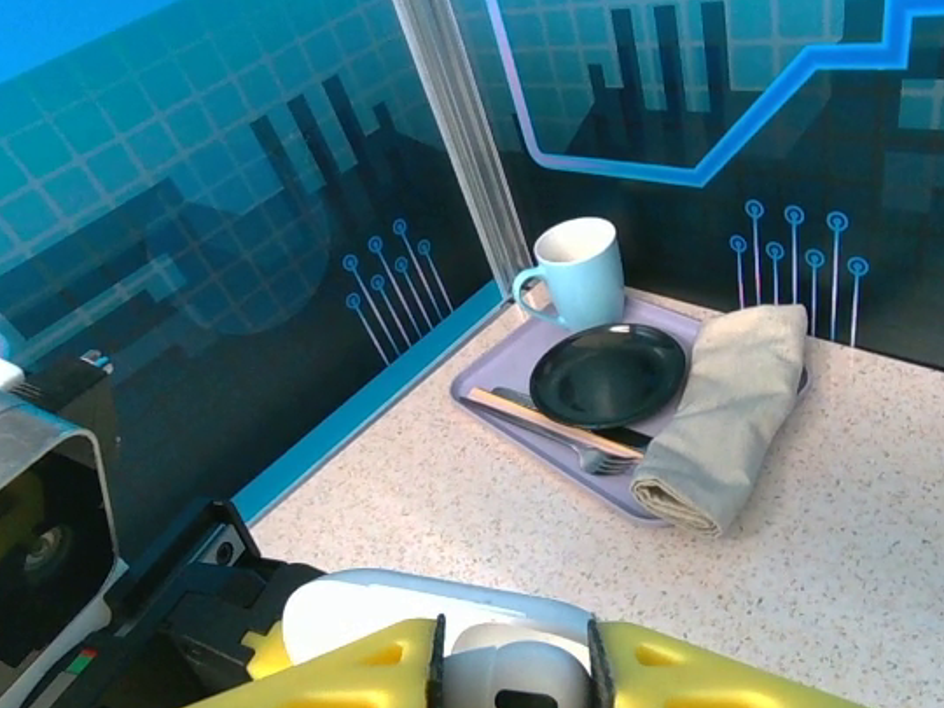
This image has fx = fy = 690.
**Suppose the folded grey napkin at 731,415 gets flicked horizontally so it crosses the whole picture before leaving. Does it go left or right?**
left

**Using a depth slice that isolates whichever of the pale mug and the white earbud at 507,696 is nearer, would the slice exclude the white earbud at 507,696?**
no

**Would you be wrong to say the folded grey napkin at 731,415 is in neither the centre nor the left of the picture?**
no

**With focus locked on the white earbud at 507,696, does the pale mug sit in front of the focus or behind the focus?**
behind the focus

